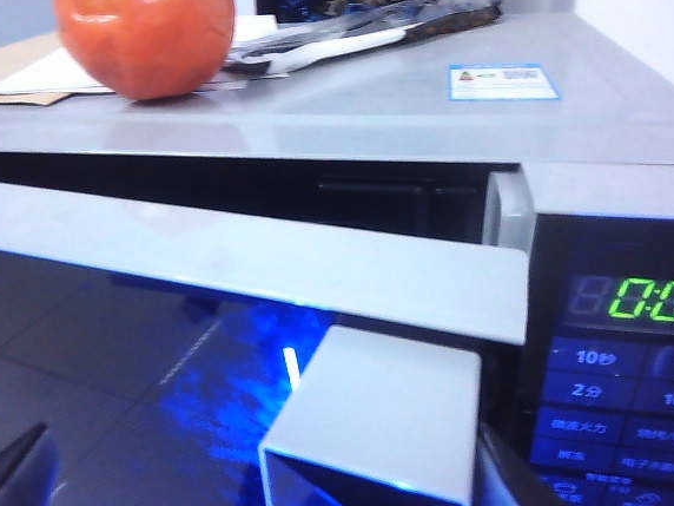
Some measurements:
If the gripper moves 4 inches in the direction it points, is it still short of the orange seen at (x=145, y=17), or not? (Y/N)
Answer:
Y
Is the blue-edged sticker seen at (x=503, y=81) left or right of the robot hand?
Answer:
right
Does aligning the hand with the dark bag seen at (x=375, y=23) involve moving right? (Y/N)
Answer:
Y
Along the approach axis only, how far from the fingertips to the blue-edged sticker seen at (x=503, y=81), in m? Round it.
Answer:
around 0.20 metres
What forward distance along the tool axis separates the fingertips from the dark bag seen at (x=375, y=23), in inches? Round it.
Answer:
around 12 inches
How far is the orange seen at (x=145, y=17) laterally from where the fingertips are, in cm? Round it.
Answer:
left by 6 centimetres
